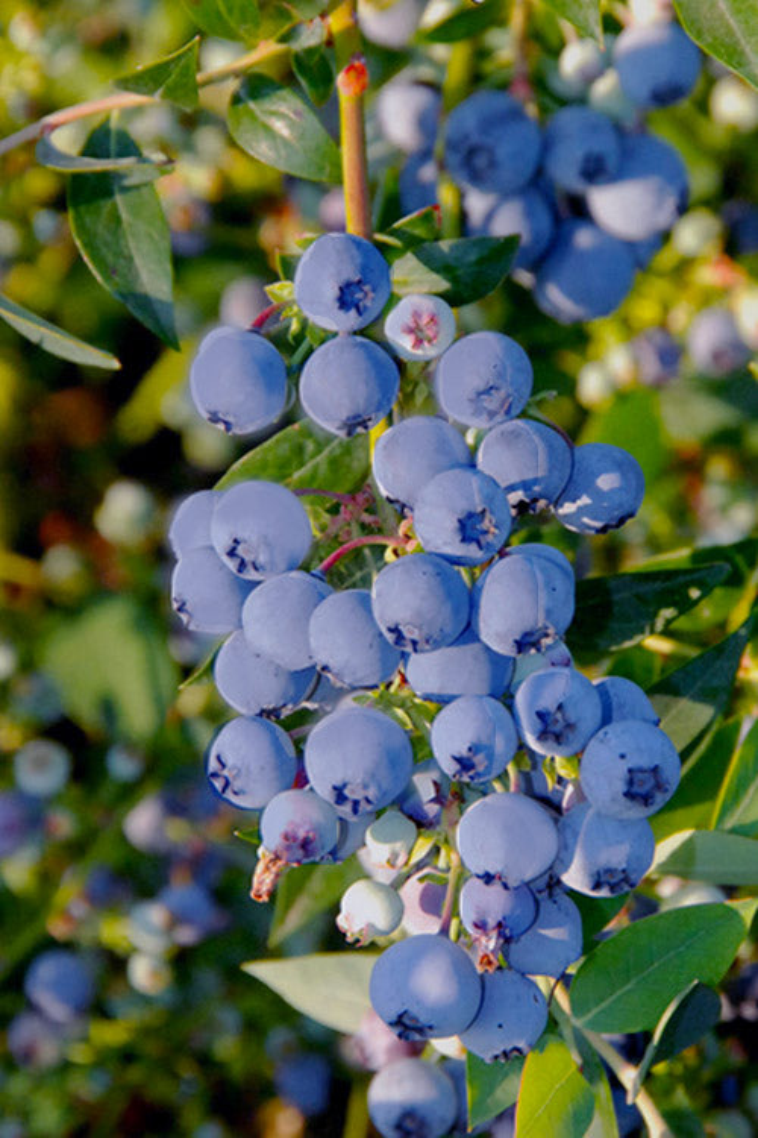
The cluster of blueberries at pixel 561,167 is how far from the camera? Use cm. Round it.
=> 35 cm
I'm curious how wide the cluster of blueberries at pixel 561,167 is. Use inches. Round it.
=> 2 in
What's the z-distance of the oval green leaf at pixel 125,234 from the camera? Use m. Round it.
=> 0.31 m
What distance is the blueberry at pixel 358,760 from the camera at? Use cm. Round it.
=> 25 cm
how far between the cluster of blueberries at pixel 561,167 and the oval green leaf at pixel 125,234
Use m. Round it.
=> 0.09 m
